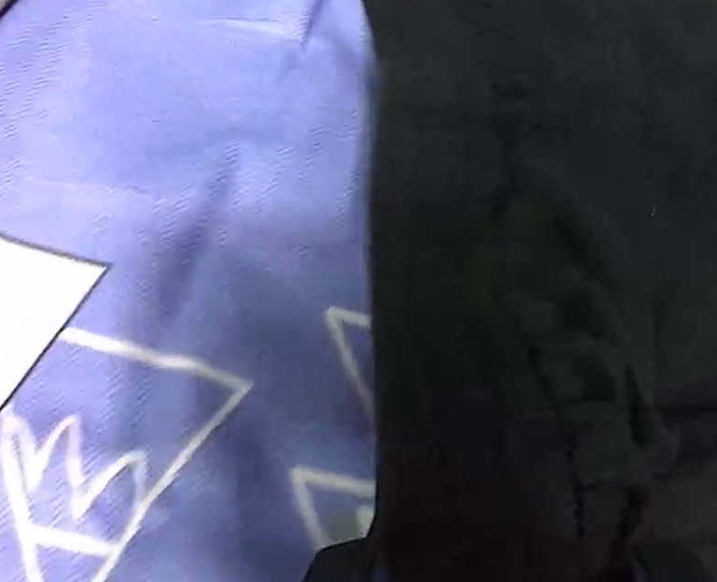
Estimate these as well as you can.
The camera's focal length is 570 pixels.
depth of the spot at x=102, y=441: 5.7 in
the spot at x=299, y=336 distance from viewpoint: 6.6 in
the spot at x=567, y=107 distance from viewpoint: 7.8 in
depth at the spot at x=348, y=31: 8.5 in
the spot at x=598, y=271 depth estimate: 6.7 in
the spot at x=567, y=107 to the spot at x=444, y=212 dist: 2.8 in
